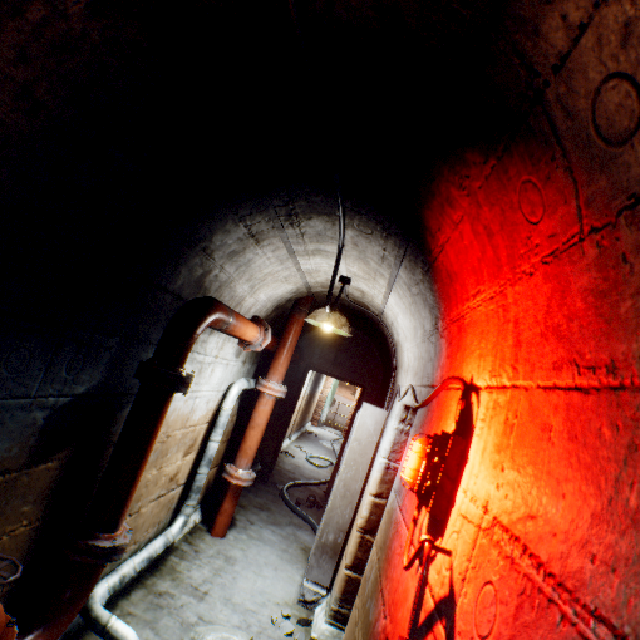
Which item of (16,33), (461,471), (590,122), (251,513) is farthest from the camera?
(251,513)

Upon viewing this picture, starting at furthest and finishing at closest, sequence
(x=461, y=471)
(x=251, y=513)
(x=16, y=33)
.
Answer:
(x=251, y=513)
(x=461, y=471)
(x=16, y=33)

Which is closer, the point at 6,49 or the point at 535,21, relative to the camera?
the point at 535,21

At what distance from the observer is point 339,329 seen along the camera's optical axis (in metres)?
3.58

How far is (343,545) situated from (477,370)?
138 inches

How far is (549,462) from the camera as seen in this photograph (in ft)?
2.73

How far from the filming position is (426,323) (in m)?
2.62

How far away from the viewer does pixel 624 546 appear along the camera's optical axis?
0.57 m

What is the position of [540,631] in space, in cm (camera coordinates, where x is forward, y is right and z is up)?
(68, 37, -53)

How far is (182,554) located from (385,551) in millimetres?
2707

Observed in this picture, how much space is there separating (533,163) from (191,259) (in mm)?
1991

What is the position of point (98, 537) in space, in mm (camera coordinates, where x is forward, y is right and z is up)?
(2311, -1300, -1277)

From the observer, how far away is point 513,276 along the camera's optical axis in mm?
1192

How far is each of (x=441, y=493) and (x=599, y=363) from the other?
806mm

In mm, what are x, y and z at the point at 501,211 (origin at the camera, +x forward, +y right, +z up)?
(1198, 533, 319)

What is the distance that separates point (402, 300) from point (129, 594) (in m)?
3.13

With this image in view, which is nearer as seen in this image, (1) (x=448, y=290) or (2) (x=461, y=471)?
(2) (x=461, y=471)

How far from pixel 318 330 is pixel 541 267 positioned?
6.36 metres

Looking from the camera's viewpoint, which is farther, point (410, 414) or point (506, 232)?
point (410, 414)

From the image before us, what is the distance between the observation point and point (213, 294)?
3.04 meters

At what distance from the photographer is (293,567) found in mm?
4421

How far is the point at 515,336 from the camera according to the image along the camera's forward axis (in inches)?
46.1

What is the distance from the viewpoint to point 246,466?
14.9ft
